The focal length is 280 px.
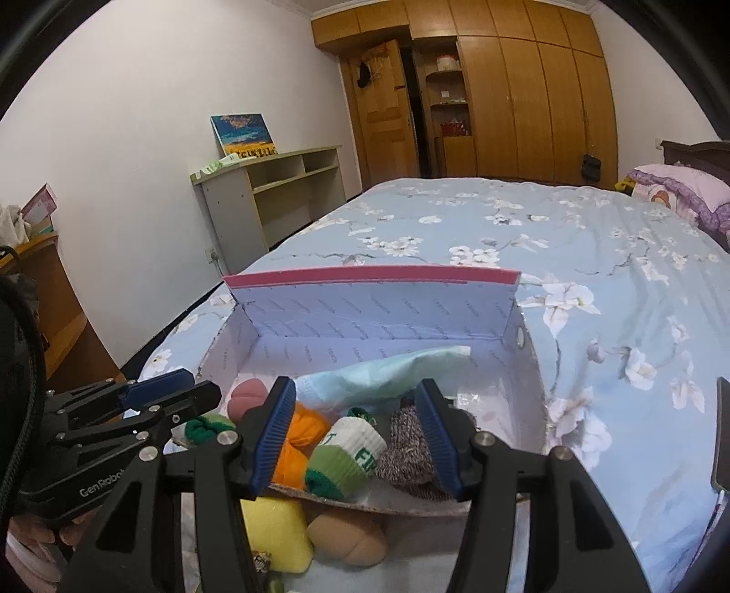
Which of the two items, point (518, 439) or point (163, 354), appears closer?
point (518, 439)

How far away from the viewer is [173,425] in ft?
0.398

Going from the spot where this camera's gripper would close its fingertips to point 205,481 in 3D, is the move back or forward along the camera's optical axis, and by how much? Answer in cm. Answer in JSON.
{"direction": "back", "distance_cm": 7.4}

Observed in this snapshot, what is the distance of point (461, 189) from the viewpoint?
0.921 m

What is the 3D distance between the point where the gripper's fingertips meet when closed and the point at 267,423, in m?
0.053

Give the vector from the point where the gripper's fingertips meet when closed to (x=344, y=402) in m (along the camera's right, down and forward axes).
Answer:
(-0.007, 0.029, 0.066)

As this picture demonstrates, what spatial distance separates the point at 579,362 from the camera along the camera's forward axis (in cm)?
19.2

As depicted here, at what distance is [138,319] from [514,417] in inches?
59.27

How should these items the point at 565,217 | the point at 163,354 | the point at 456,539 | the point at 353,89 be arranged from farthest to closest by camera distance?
the point at 353,89, the point at 565,217, the point at 163,354, the point at 456,539

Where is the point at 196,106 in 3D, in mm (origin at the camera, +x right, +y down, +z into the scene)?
(-917, -1210, 1114)

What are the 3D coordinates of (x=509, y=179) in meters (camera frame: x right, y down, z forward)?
(1.546, -1.305, 2.215)

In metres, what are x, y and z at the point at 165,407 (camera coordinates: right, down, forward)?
(-0.105, 0.054, 0.125)

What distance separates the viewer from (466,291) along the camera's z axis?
211 millimetres

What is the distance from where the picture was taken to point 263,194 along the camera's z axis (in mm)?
1743

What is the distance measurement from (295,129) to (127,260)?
1764 mm

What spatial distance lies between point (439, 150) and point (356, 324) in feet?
10.244

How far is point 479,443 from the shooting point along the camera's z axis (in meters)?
0.071

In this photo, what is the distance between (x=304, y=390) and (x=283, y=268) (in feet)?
1.112

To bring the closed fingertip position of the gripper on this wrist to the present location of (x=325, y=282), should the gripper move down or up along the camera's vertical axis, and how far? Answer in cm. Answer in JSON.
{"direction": "up", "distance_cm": 6.2}

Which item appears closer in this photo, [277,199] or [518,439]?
[518,439]

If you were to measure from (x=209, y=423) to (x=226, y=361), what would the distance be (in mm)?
97

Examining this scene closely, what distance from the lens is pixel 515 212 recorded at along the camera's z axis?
628 mm

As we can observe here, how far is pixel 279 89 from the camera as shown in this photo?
1710mm

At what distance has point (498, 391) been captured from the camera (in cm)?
20.8

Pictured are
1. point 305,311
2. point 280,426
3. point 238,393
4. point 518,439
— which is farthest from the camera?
point 305,311

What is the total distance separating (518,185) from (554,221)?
1.931 ft
